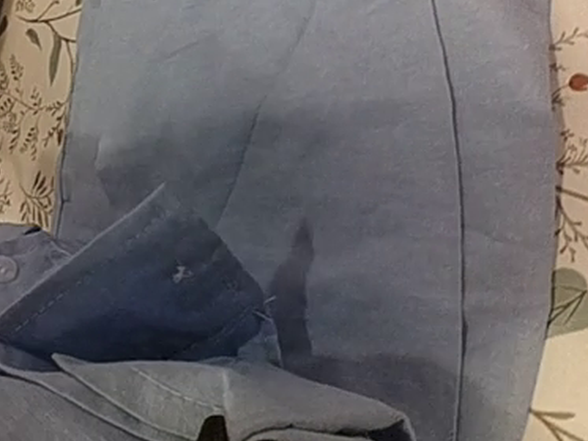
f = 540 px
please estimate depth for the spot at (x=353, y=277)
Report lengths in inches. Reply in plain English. The spot at (x=353, y=277) is at a depth of 6.9 in.
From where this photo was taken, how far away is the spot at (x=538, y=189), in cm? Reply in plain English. Seen from the camera, the spot at (x=538, y=189) lies at a depth of 14.0 cm.
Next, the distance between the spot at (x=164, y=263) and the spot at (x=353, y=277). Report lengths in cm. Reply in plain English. A string stretched from the spot at (x=164, y=263) to the spot at (x=353, y=277) would measure 6.4 cm.
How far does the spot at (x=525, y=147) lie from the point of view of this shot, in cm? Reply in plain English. In camera coordinates, the spot at (x=525, y=147) has a depth of 13.9 cm.
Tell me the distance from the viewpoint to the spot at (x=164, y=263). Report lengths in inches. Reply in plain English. The depth of the spot at (x=164, y=263) is 5.6 in.
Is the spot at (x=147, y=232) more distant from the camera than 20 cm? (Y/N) N
